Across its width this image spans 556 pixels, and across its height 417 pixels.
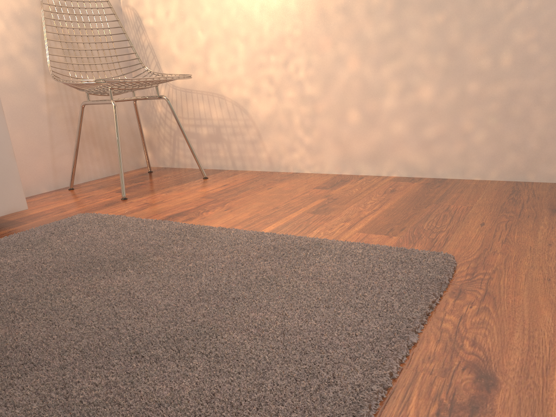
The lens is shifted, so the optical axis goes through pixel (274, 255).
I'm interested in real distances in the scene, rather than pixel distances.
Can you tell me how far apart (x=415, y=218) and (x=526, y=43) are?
0.79 metres

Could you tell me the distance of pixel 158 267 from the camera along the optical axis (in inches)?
45.4

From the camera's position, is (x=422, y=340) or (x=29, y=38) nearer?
(x=422, y=340)

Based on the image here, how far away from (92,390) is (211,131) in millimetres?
1945

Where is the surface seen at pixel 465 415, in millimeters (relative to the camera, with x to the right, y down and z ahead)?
(247, 207, 620)

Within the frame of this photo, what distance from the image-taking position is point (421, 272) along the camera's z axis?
3.30 feet

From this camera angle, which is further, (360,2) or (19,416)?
(360,2)

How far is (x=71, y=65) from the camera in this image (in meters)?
2.27

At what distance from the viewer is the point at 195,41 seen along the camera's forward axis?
2323 mm

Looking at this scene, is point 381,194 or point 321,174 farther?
point 321,174

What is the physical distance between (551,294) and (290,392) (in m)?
0.59

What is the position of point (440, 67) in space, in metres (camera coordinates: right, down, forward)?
(0.63, -0.71, 1.82)

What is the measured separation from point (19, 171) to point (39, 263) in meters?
1.10

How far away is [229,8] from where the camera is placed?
2.18 m

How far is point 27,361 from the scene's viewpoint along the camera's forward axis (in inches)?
30.5

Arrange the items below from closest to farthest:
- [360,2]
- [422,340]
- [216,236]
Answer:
[422,340] < [216,236] < [360,2]

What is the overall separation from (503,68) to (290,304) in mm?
1358

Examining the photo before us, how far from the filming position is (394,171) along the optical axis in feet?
6.69

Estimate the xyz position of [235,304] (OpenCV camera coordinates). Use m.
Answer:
(-0.07, 0.10, 0.93)

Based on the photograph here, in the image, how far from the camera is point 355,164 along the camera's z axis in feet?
6.95

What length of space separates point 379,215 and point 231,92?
1176 millimetres

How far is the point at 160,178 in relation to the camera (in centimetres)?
238

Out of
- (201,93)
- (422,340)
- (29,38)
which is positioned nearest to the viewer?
(422,340)
